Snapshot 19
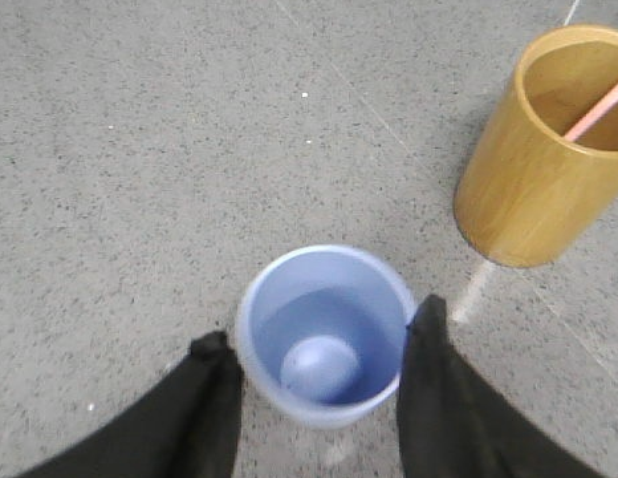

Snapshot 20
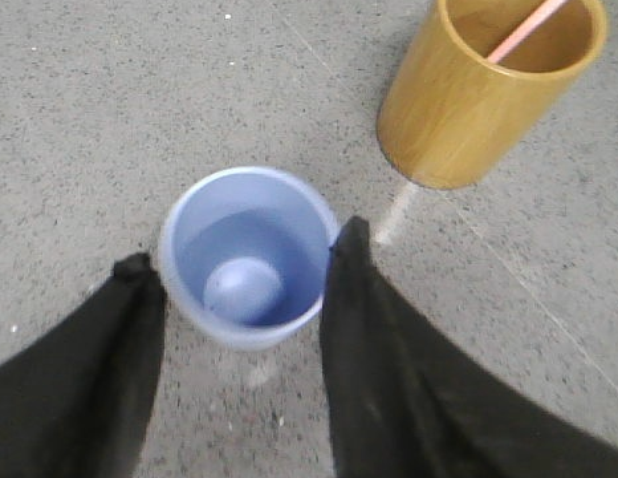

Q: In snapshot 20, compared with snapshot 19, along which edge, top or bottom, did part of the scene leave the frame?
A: Top.
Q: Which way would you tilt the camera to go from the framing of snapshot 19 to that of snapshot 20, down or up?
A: Down.
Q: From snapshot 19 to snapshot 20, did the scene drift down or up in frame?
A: Up.
